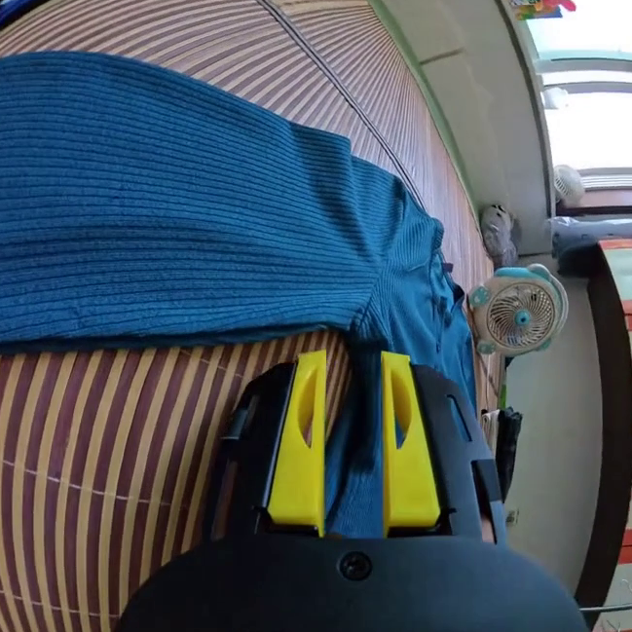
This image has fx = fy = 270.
deeper of point (x=162, y=407) and point (x=552, y=465): point (x=552, y=465)
point (x=235, y=195) observed depth: 15 centimeters
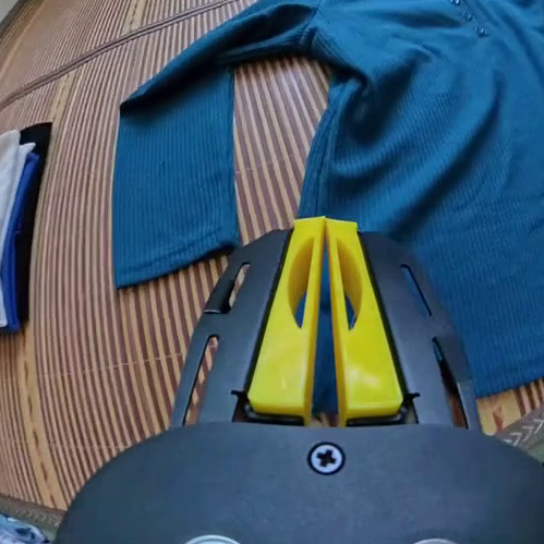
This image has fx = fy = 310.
deeper of point (x=194, y=268) and point (x=97, y=68): point (x=97, y=68)
point (x=532, y=124) observed depth: 22 centimeters
